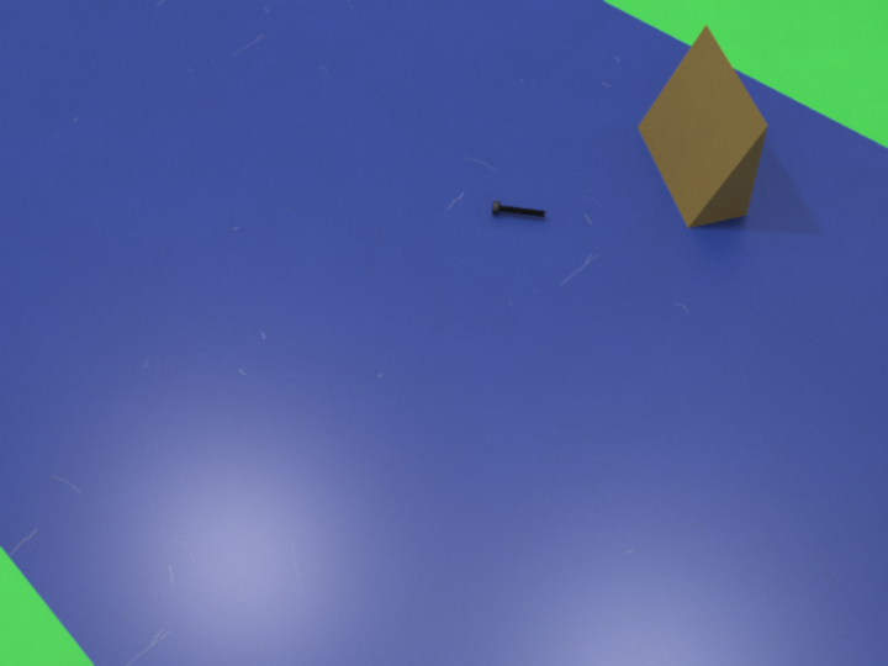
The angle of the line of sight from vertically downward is 36°.
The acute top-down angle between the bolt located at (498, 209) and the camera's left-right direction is 14°.
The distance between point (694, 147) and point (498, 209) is 3.3 inches.
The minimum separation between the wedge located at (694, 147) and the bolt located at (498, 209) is 2.1 inches.
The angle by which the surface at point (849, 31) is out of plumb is 90°.
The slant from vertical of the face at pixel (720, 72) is 27°.
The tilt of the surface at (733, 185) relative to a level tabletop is 90°.
